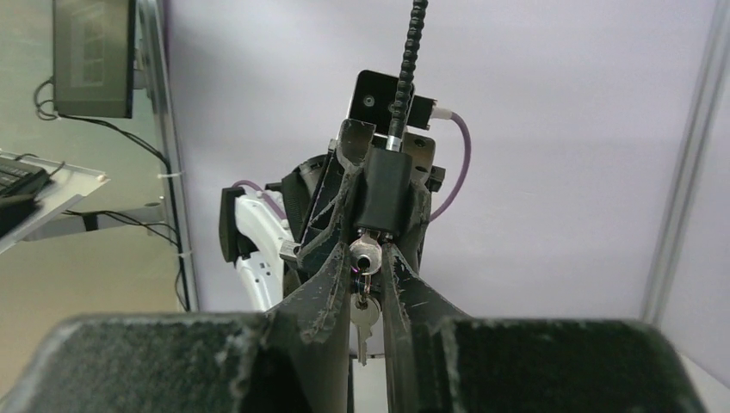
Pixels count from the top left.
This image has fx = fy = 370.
**Find the depth of point 689,40.**
The distance between the lens and point 689,40 is 69cm.

**Let me know whether point 670,206 is farther from the camera than 58cm. Answer yes or no.**
Yes

**Depth estimate for point 369,58, please.**
The distance between the camera and point 369,58 comes out to 67cm.

**Point 527,163 is how far from the camera?**
The distance between the lens and point 527,163 is 74cm.

**Give me the depth of point 664,157.**
In this image, the depth of point 664,157 is roughly 76cm.

**Checking: how far is point 462,80 from point 664,157?**
Between point 462,80 and point 664,157, the distance is 46cm.

